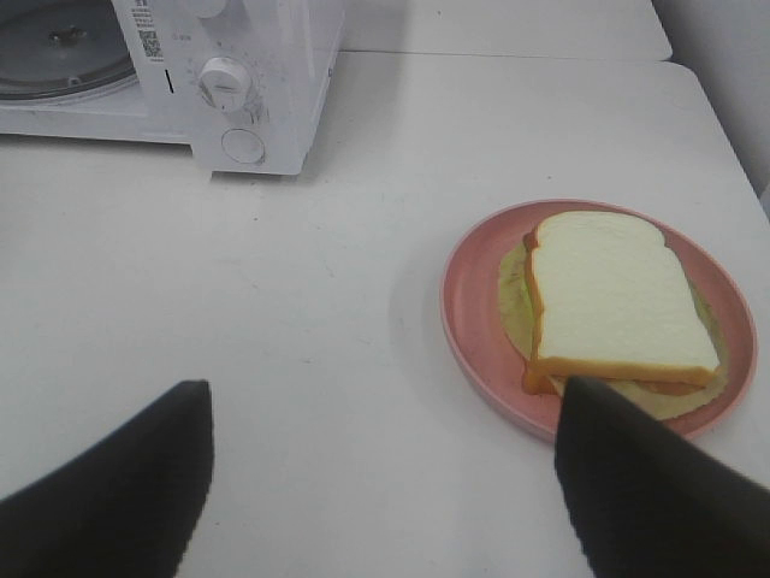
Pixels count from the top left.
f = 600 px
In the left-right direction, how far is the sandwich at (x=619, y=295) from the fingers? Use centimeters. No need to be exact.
16cm to the right
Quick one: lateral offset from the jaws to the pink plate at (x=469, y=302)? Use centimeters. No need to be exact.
7cm to the right
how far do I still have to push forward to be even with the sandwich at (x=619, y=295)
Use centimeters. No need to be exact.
Around 25cm
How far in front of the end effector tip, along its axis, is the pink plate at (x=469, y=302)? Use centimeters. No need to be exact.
Around 30cm
